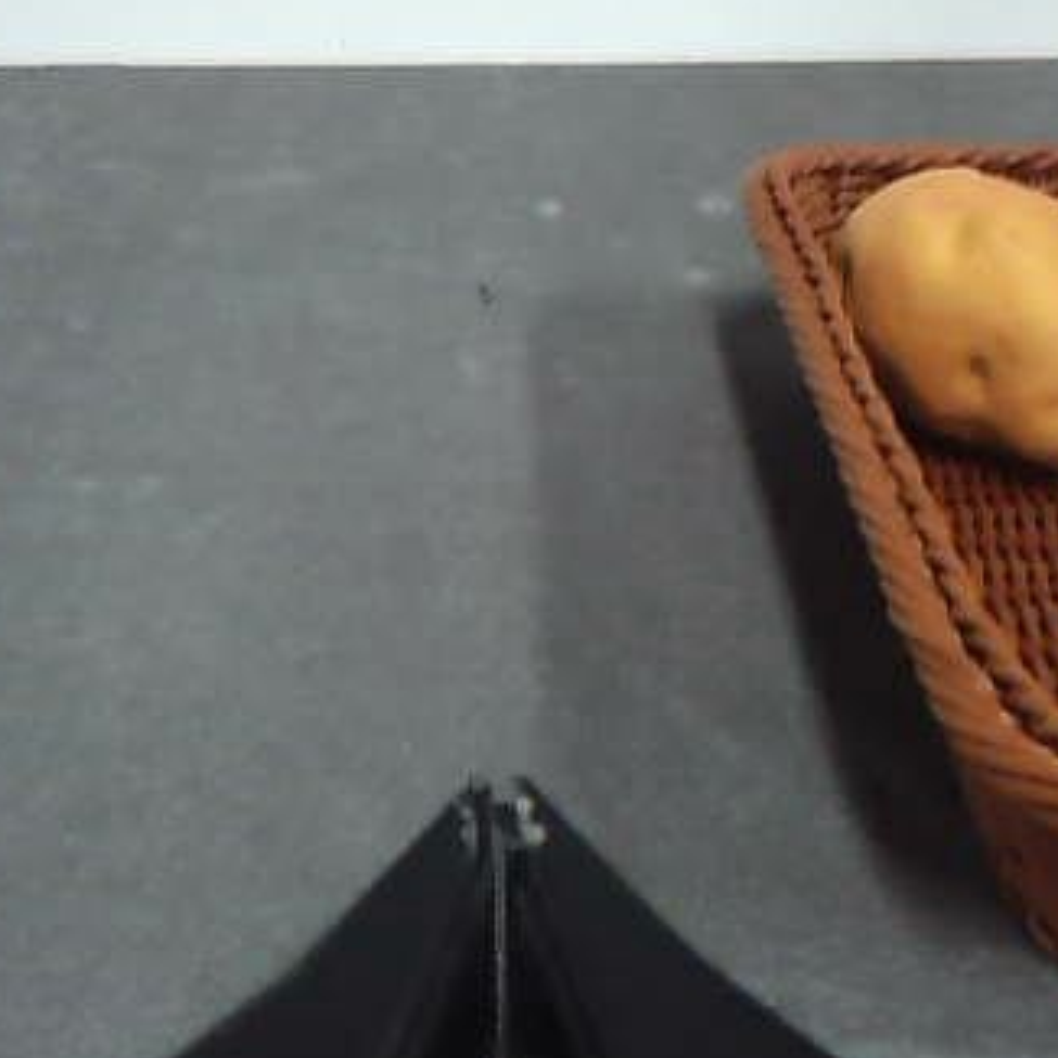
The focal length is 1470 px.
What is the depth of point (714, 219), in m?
0.560
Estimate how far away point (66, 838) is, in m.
0.289
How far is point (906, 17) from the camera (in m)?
0.731
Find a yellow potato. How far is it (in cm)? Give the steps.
Position in the image: (1007, 323)
Opposite edges: (948, 434), (1038, 193)
Span in pixels = √((1038 - 948)² + (434 - 193)²) = 257 px
Physical span ≈ 6.4 cm
Distance from the camera = focal length × physical span / span in pixels = 1470 × 6.4 / 257 = 36.6 cm
